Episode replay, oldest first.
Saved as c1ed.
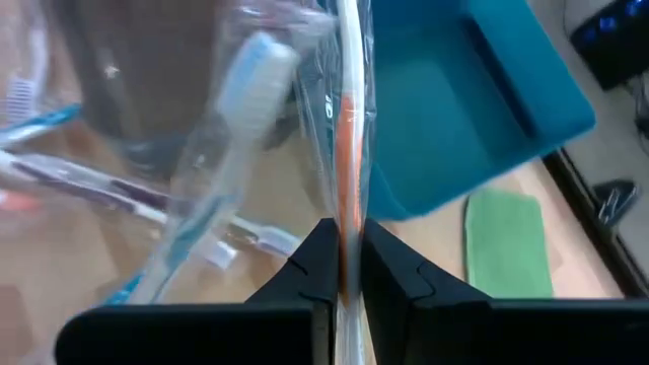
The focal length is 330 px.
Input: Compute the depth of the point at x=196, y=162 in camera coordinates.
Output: About 21.8 cm.
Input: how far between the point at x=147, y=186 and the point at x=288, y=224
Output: About 9.5 cm.
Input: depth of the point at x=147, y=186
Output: About 20.6 cm.
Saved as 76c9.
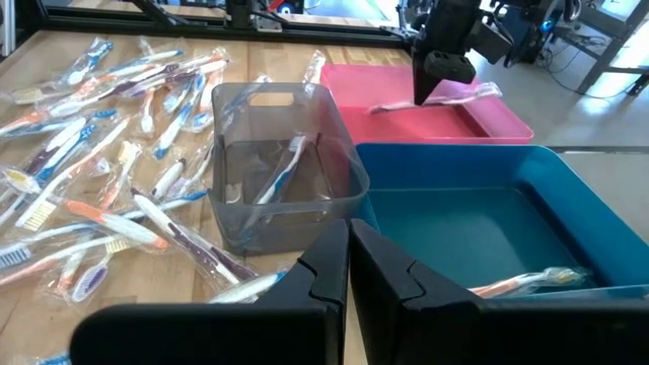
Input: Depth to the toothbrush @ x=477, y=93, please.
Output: About 51.8 cm.
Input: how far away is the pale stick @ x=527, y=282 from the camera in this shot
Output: About 31.7 cm.
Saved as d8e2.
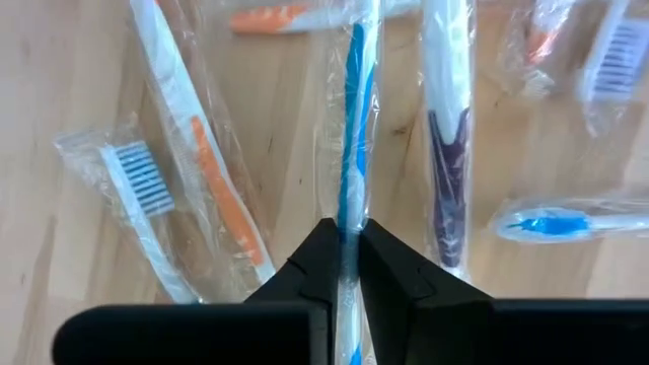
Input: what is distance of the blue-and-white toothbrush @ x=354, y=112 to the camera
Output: About 9.4 cm.
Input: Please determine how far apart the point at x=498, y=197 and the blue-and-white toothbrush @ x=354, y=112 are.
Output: About 7.6 cm.
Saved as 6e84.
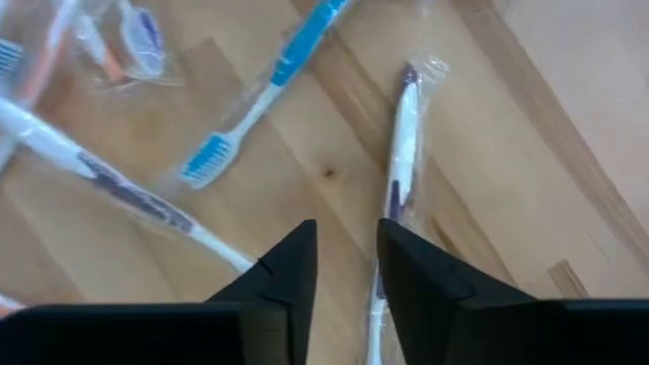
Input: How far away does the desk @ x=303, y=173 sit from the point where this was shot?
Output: About 17.1 cm.
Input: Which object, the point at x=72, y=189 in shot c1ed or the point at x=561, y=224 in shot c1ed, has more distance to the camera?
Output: The point at x=561, y=224 in shot c1ed.
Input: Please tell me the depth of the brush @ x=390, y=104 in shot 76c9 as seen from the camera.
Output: About 54.2 cm.
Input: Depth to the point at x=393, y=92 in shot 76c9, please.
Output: About 53.6 cm.
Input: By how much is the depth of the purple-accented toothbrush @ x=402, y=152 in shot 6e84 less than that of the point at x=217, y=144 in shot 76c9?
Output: 20.9 cm.
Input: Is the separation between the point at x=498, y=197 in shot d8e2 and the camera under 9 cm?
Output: No.
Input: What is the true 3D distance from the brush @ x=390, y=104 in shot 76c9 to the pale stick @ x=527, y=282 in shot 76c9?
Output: About 32.8 cm.
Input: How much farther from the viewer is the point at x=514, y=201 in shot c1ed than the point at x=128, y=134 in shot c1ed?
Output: About 11.0 cm.
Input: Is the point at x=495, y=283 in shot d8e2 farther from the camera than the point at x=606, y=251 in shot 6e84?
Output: No.
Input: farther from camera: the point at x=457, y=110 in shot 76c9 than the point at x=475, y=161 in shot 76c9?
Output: Yes.
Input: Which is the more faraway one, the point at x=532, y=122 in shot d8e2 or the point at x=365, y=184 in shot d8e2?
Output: The point at x=532, y=122 in shot d8e2.
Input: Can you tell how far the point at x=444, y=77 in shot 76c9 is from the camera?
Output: About 41.1 cm.
